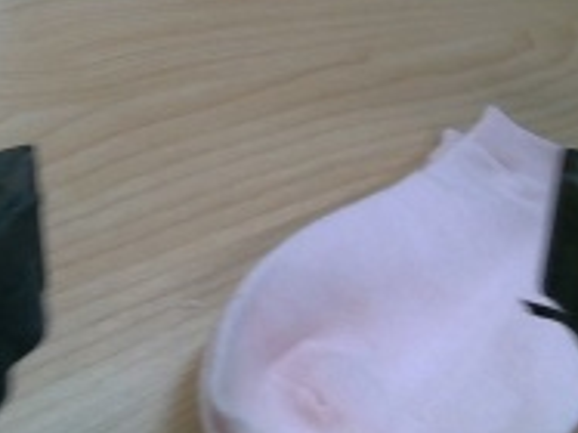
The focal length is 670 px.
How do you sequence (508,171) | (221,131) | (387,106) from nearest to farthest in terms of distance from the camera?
(221,131), (508,171), (387,106)

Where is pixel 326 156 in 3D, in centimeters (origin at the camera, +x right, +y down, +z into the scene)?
(1.2, -2.0, 22.2)

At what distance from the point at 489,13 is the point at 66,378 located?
316mm

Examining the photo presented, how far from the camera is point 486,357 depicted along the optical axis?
177 mm

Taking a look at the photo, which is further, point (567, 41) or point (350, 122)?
point (567, 41)

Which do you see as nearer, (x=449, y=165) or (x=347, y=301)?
(x=347, y=301)

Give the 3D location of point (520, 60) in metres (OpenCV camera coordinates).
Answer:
(0.115, -0.079, 0.342)

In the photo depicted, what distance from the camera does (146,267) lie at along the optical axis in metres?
0.162

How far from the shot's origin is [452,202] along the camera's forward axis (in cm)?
21.1

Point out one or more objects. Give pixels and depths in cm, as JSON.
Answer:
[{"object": "sock", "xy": [394, 347], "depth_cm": 16.6}]

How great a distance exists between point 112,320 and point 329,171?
0.309 feet

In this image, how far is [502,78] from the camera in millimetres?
318

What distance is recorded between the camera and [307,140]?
0.224 meters

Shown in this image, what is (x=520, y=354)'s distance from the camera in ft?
0.596

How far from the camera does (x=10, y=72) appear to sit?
0.617 ft

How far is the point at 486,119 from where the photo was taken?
251 millimetres

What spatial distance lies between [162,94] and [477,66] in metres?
0.169

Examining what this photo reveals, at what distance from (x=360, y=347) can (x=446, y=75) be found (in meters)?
0.174
